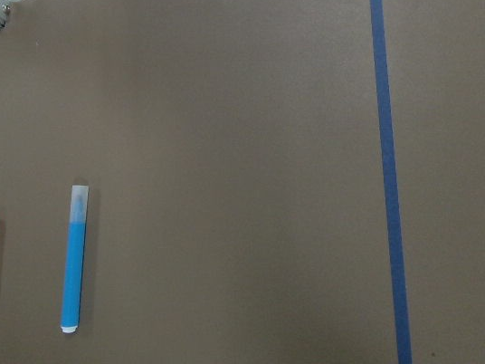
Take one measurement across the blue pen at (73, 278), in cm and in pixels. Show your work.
Real span ~ 13.3 cm
Edge pixels: (69, 333), (80, 185)
Span in pixels = sqrt((80 - 69)**2 + (333 - 185)**2) = 148 px
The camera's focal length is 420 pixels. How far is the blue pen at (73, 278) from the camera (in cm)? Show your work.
Distance = focal length * real span / span in pixels = 420 * 13.3 / 148 = 37.7 cm
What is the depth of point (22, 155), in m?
0.427
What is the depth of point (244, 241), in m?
0.365
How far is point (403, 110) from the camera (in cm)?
35.3
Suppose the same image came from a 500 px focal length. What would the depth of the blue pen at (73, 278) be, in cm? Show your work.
Distance = focal length * real span / span in pixels = 500 * 13.3 / 148 = 44.9 cm
